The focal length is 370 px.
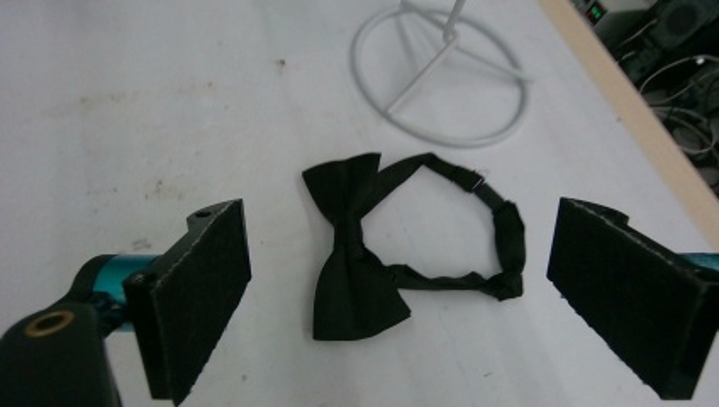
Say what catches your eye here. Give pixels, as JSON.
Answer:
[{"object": "white wire stand", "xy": [441, 80]}, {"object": "black bow tie", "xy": [360, 255]}]

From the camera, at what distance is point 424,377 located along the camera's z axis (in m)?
0.18

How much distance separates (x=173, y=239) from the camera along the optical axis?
0.621 ft

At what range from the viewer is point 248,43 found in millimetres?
255

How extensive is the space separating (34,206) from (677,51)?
5.245 ft

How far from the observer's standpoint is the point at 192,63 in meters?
0.24

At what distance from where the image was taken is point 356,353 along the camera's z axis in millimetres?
182

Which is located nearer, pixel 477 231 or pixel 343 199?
pixel 343 199

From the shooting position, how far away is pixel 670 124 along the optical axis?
1.28 m

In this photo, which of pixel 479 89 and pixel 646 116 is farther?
pixel 646 116

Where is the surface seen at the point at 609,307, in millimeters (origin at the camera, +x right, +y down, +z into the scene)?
(54, 23, 80)

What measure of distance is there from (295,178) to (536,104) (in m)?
0.19

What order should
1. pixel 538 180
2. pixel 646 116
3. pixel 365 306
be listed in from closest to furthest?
1. pixel 365 306
2. pixel 538 180
3. pixel 646 116

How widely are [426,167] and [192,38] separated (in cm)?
18.0

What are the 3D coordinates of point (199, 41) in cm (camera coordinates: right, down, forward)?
(-10.8, -10.9, 24.7)

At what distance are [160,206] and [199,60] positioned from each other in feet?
0.35

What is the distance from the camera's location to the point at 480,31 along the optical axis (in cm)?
30.6

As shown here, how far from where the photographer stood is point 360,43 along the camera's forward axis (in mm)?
270
